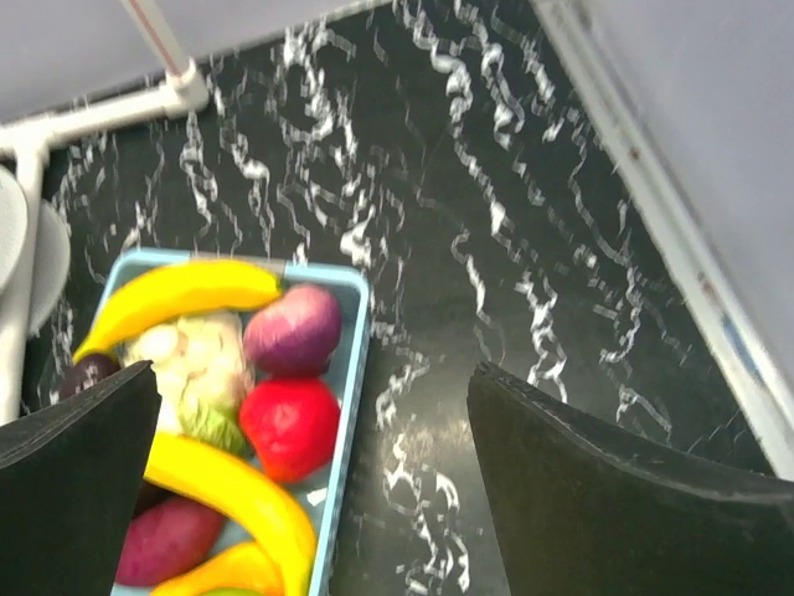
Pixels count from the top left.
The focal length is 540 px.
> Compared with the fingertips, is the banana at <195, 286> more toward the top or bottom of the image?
Top
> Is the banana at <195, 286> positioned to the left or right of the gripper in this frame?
Left
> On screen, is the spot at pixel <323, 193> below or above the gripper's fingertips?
Above
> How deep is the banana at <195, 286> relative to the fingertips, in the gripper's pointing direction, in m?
Around 0.178 metres
